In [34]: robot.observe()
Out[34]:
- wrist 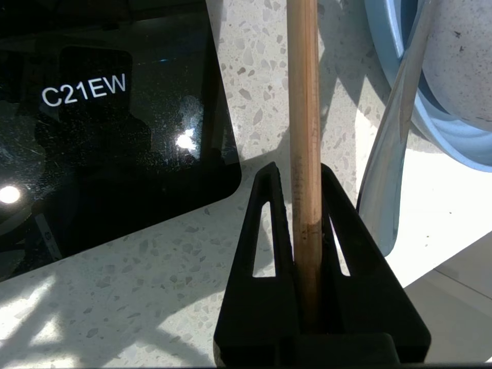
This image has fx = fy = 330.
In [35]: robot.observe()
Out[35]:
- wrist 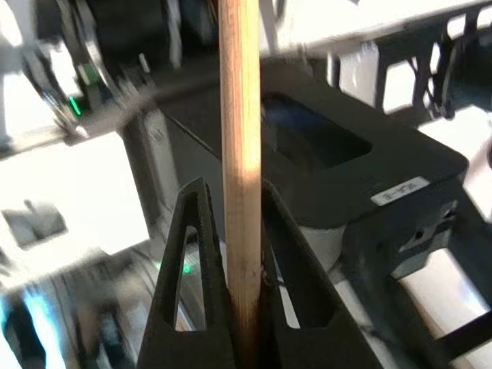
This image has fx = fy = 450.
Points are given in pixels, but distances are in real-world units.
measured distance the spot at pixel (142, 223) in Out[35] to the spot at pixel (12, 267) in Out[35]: 142 millimeters
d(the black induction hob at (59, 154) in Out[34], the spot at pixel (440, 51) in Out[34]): 131 millimeters
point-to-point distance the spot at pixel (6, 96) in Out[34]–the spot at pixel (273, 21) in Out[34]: 80 millimeters
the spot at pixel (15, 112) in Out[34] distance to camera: 88 millimeters
